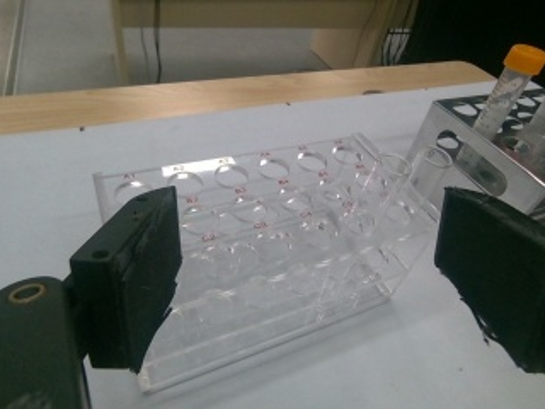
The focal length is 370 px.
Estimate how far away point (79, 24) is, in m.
2.140
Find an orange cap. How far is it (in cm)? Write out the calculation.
Position in the image: (525, 60)
Opposite edges: (521, 72), (530, 46)
Size in pixels = sqrt((530 - 521)^2 + (72 - 46)^2) = 28 px
Real size ≈ 1.7 cm
Distance = focal length * real size / size in pixels = 370 * 1.7 / 28 = 22.5 cm
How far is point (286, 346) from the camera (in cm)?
20.3
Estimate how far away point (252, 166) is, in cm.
19.7
